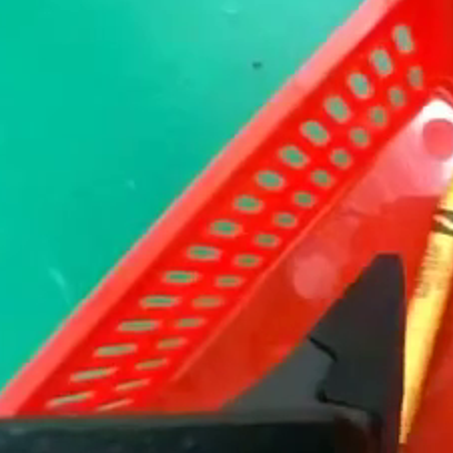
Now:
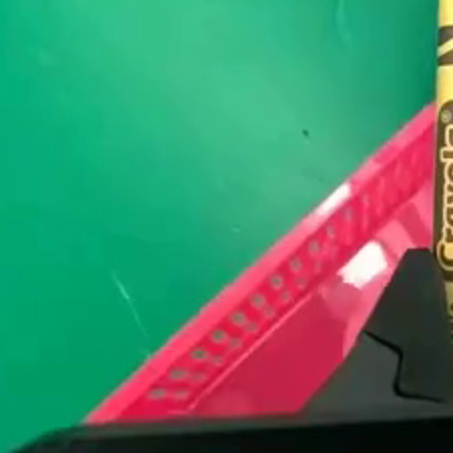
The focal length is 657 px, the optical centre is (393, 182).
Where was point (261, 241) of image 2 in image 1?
hidden
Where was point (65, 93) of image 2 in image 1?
out of view
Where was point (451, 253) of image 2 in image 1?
moved
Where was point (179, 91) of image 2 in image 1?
[112, 30]
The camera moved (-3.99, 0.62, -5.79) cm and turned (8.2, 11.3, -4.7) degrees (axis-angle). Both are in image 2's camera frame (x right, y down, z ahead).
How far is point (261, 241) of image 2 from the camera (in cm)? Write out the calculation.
In image 1: hidden, so can't triangulate
Estimated depth ≈ 22.5 cm
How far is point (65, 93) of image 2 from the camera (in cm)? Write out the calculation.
In image 1: out of view, so can't triangulate
Estimated depth ≈ 22.9 cm
